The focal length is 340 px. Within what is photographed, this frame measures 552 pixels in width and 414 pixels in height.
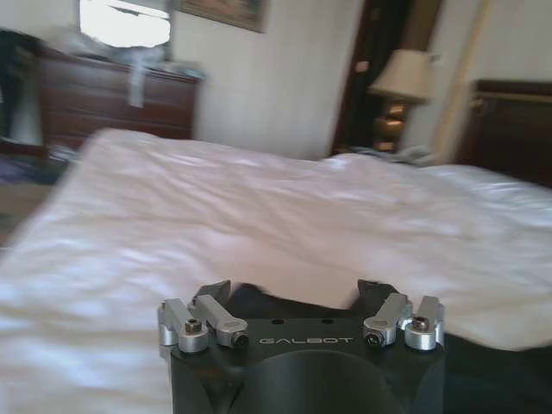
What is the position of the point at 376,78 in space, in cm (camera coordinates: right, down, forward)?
(106.1, -143.6, 363.4)

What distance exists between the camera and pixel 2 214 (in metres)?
1.89

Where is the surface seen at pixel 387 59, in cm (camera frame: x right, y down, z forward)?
(116.8, -161.3, 358.9)

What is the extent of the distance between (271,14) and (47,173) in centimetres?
240.7

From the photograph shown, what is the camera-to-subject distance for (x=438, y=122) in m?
2.46

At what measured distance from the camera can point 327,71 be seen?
3.61 metres

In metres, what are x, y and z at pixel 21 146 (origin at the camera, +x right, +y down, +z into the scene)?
(-2.151, -0.551, 2.829)

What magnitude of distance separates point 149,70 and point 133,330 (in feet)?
8.83

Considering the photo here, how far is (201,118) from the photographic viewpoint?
3.37 m

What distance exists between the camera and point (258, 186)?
1.07 m

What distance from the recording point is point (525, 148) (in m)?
1.85

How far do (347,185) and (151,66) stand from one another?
211.3 centimetres

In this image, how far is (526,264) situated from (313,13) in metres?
3.31

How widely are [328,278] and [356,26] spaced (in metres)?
3.62

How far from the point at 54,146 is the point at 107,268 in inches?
104.58

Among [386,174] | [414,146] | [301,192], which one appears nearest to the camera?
[301,192]

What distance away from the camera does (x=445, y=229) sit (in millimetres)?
977

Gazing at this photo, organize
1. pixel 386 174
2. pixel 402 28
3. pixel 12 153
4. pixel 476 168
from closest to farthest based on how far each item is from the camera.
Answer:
pixel 386 174, pixel 476 168, pixel 12 153, pixel 402 28

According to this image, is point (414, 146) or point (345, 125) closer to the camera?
point (414, 146)

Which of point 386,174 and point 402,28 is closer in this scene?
point 386,174

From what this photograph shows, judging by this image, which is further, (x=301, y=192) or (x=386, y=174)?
(x=386, y=174)

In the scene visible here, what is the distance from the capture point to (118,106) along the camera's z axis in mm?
2656

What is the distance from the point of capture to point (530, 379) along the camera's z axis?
0.40 meters
